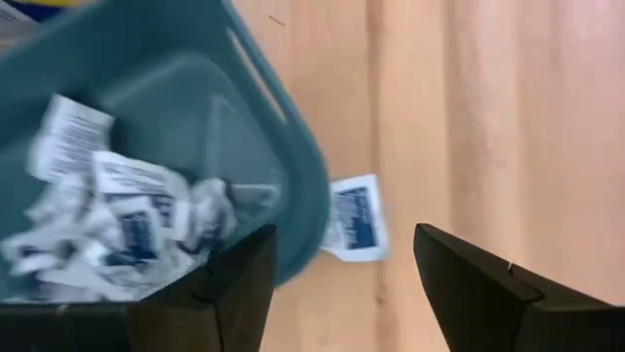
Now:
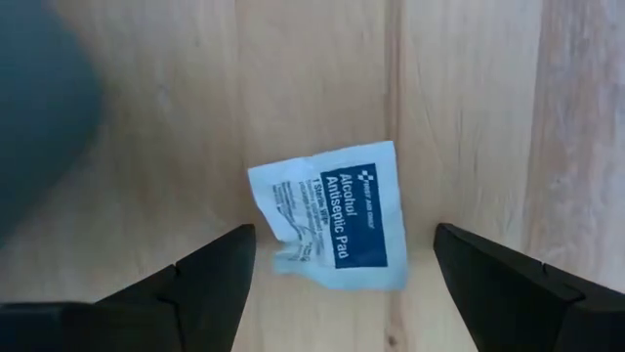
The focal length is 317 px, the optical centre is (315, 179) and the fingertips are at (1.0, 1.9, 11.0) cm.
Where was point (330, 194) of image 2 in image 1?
[342, 204]
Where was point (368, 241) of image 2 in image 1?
[364, 231]
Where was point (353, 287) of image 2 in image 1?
[356, 261]
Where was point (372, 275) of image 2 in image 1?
[367, 252]
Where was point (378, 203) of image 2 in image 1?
[368, 209]
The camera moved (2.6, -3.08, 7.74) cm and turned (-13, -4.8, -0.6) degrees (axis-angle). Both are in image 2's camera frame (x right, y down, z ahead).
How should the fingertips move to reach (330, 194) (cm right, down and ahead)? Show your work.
Match in image 1: (342, 204)
Lens distortion: small
Corrected for the turn = (342, 204) rotated by (13, 4.8, 0.6) degrees = (370, 132)
Disparity in y = 132 - 194 = -62 px
Pixels from centre = 132 - 179 = -47 px
Depth = (focal length * move down - pixels from centre * move ahead) / disparity = (317 * (-3.08) - (-47) * 7.74) / (-62) = (-976.36 - (-363.78)) / (-62) = -612.58 / (-62) = 9.9 cm
Right of the camera = (x - centre x) * depth / focal length = (330 - 315) * 9.9 / 317 = 0.5 cm
Down from the camera = (y - centre y) * depth / focal length = (194 - 179) * 9.9 / 317 = 0.5 cm
From the fingertips = (right, down, depth) - fingertips = (0.5, 0.5, 9.9) - (1.0, 1.9, 11.0) = (-0.5, -1.4, -1.1) cm
Between the fingers? maybe
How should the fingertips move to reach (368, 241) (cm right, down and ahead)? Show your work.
Match in image 1: (364, 231)
Lens distortion: small
Corrected for the turn = (364, 231) rotated by (13, 4.8, 0.6) degrees = (391, 159)
Disparity in y = 159 - 241 = -82 px
Pixels from centre = 159 - 179 = -20 px
Depth = (focal length * move down - pixels from centre * move ahead) / disparity = (317 * (-3.08) - (-20) * 7.74) / (-82) = (-976.36 - (-154.8)) / (-82) = -821.56 / (-82) = 10.0 cm
Right of the camera = (x - centre x) * depth / focal length = (368 - 315) * 10.0 / 317 = 1.7 cm
Down from the camera = (y - centre y) * depth / focal length = (241 - 179) * 10.0 / 317 = 2.0 cm
From the fingertips = (right, down, depth) - fingertips = (1.7, 2.0, 10.0) - (1.0, 1.9, 11.0) = (0.7, 0.1, -1.0) cm
Between the fingers? yes
